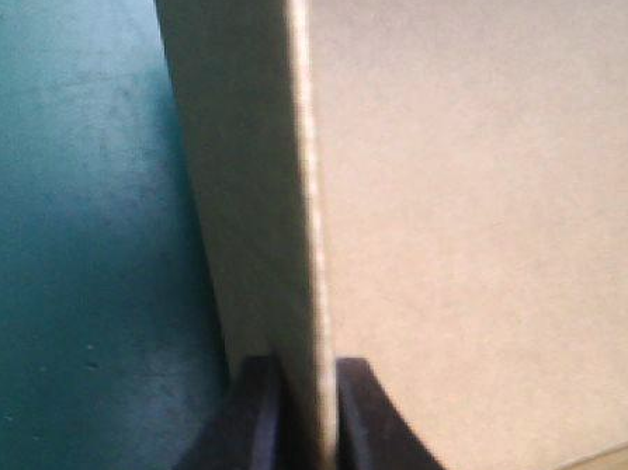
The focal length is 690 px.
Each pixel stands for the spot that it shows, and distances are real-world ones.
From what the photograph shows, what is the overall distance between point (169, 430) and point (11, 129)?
112 mm

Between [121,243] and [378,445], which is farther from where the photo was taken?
[121,243]

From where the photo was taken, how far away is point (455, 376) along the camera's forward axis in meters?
0.212

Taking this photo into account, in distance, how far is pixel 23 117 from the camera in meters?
0.223

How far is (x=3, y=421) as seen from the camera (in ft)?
0.733

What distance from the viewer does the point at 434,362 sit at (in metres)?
0.209

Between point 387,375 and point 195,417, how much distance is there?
0.074 m

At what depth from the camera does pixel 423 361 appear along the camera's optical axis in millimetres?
209

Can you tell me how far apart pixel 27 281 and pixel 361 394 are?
158 millimetres

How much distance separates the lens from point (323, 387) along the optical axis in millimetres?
96

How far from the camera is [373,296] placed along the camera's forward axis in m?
0.200

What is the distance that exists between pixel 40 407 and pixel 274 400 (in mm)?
155

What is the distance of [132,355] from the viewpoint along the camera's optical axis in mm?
234

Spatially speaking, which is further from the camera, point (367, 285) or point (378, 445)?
point (367, 285)

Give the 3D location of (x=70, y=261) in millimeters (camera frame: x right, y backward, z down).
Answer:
(-79, -227, 9)

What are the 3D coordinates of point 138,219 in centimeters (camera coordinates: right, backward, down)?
(-5.9, -23.2, -0.5)

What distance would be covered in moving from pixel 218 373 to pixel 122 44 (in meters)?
0.116

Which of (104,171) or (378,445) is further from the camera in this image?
(104,171)

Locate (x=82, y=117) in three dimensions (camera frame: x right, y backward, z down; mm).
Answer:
(-76, -227, -39)

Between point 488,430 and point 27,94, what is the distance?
0.592ft

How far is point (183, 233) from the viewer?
23.6 cm
